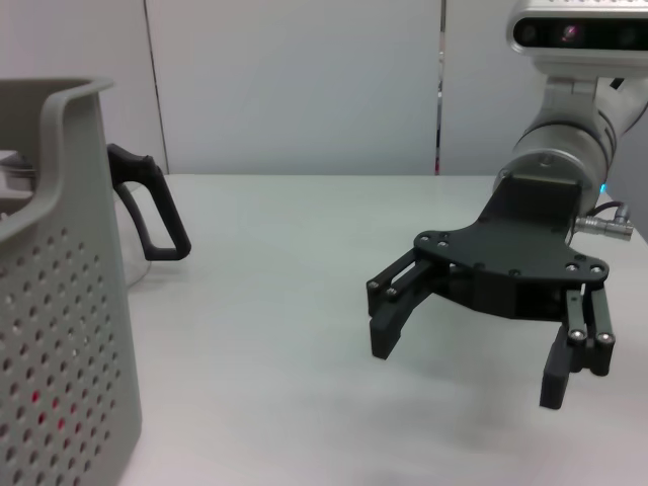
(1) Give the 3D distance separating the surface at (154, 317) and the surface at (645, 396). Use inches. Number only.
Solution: 13.5
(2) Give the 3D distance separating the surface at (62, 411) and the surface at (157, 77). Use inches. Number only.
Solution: 27.3
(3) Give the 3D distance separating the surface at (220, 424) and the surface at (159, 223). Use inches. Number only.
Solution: 14.0
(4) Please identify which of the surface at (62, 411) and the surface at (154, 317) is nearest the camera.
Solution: surface at (62, 411)
